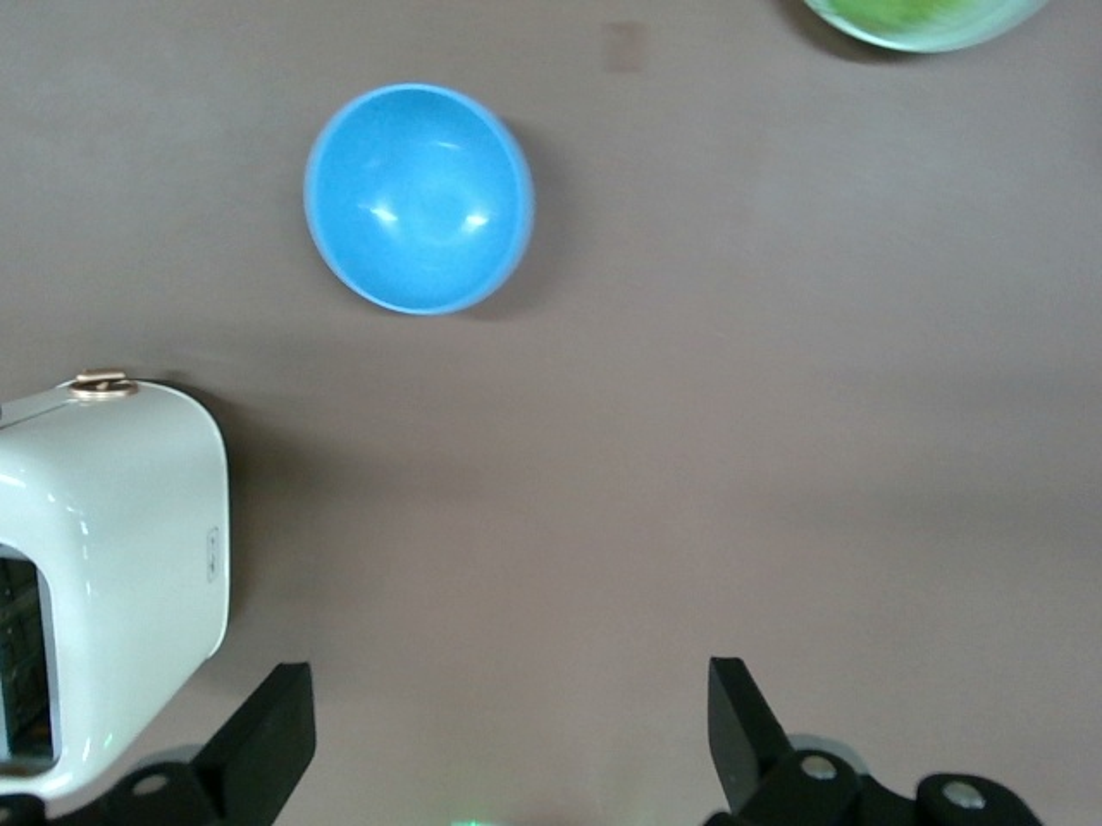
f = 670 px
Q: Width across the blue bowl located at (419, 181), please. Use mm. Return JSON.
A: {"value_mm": 138}
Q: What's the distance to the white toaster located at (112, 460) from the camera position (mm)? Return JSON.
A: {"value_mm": 387}
